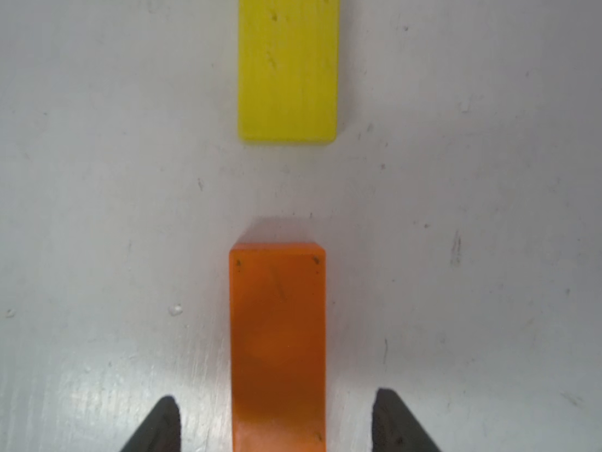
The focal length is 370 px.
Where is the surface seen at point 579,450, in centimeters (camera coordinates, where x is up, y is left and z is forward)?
(-6.9, -9.2, 14.4)

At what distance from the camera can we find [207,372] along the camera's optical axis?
0.118m

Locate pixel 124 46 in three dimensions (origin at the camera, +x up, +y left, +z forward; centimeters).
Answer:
(5.1, 5.4, 10.2)

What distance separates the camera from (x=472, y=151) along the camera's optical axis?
0.126m

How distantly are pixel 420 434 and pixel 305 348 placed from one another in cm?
3.2

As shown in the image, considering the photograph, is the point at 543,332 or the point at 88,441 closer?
the point at 88,441

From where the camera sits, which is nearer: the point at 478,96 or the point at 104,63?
the point at 104,63

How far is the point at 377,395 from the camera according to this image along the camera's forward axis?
0.120 meters

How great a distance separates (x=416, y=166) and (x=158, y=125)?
8.2 centimetres

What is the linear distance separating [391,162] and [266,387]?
0.073 m

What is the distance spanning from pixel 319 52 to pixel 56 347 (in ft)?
0.382

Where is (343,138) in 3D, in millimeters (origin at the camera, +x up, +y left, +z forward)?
(26, -13, 118)

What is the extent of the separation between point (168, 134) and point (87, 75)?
3.0 centimetres

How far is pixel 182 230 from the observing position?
4.39 inches

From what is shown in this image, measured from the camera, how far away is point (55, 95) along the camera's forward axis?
0.100m

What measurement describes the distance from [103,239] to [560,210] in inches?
5.77

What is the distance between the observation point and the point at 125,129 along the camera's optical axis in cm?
10.5

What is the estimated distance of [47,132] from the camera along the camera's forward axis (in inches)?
3.97

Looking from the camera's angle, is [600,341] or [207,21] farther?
[600,341]

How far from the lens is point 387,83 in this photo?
11.9cm

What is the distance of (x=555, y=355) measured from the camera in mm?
139
